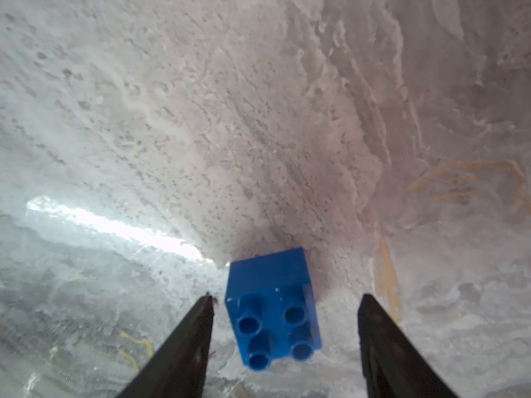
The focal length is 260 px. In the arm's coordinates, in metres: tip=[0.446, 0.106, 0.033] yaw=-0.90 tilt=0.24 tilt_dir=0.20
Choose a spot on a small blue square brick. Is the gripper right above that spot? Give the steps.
Small blue square brick: pixel (270, 303)
Going straight down, the gripper lands at: (283, 310)
Error right in the picture ≈ -0.005 m
Error up in the picture ≈ 0.004 m
Picture right, in the arm's axes = (cos(yaw), sin(yaw)) = (cos(-0.90), sin(-0.90)) = (0.622, -0.783)
Picture up, in the arm's axes = (-sin(yaw), cos(yaw)) = (0.783, 0.622)
Move = error right * picture right + error up * picture up = -0.005 * (0.622, -0.783) + 0.004 * (0.783, 0.622) = (0.000, 0.006) m
Target = tip + move = (0.446, 0.106) + (0.000, 0.006) = (0.446, 0.112) m
Distance to move = sqrt(0.000^2 + 0.006^2) = 0.006 m
Lined up (within 0.02 m)? 0.006 < 0.02, so yes
